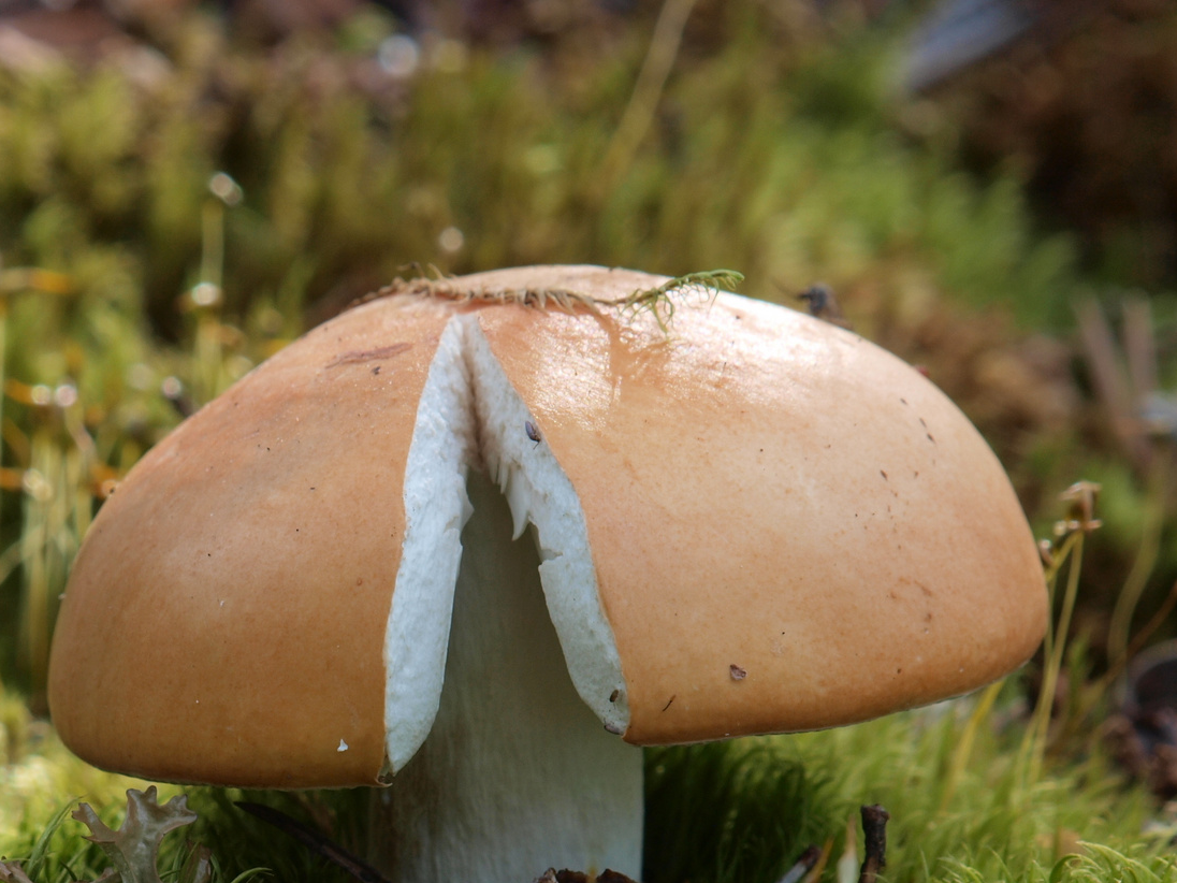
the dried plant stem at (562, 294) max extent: 28 millimetres
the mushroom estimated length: 66 millimetres
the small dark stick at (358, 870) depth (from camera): 125 millimetres
